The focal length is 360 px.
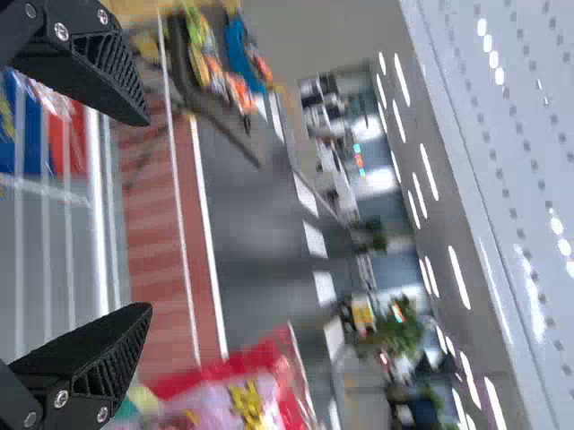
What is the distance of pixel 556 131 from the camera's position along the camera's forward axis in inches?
10.61

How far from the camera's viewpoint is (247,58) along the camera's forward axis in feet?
4.737

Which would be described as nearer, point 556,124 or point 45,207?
point 556,124

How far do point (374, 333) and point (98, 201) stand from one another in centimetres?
631.7

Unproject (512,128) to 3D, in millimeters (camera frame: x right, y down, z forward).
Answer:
(175, -67, 277)

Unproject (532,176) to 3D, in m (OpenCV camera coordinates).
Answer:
(0.184, -0.028, 0.267)

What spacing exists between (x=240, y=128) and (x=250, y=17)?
2.902ft

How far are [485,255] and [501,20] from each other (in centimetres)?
20.1

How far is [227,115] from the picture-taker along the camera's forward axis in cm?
135.1

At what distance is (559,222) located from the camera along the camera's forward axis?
25.6 centimetres

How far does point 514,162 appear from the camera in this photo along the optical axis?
272 mm

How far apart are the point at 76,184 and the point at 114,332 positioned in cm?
29.7

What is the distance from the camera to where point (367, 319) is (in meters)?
6.174

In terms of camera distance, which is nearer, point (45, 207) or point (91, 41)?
point (91, 41)

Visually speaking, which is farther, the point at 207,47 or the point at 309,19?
the point at 309,19

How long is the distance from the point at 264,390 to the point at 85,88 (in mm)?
243

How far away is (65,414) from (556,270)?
0.295m

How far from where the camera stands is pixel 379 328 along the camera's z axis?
6107 millimetres

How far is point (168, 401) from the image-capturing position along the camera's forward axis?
0.862 ft

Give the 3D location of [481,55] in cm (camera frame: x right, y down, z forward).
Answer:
(15.9, -13.2, 29.4)

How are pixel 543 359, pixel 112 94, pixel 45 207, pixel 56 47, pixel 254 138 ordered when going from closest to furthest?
1. pixel 56 47
2. pixel 112 94
3. pixel 543 359
4. pixel 45 207
5. pixel 254 138

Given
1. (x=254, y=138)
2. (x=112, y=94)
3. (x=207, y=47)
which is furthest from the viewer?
(x=254, y=138)

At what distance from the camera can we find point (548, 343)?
243mm
